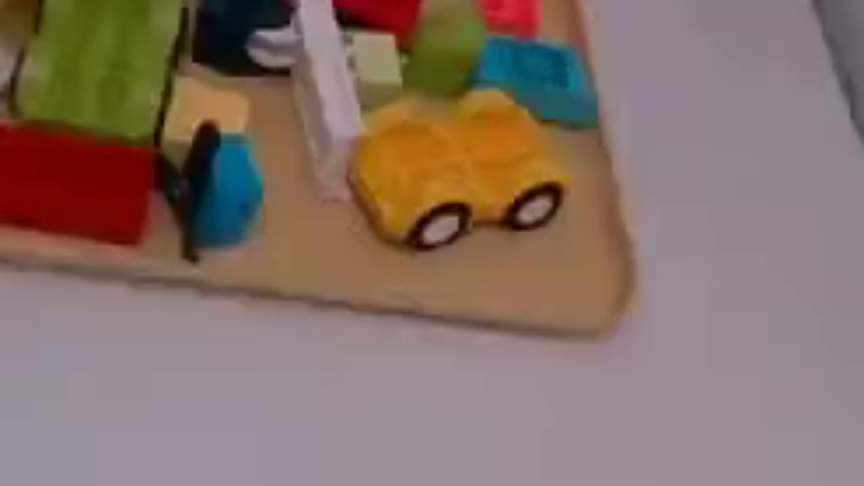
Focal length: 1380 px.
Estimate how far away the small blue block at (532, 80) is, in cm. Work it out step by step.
Real size ≈ 5.6 cm
Endpoints: (477, 69), (593, 92)
Size in the image = √((593 − 477)² + (92 − 69)²) = 118 px
Distance = focal length × real size / size in the image = 1380 × 5.6 / 118 = 65.5 cm
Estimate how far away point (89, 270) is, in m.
0.520
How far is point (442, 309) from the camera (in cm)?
55.3
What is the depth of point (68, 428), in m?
0.477
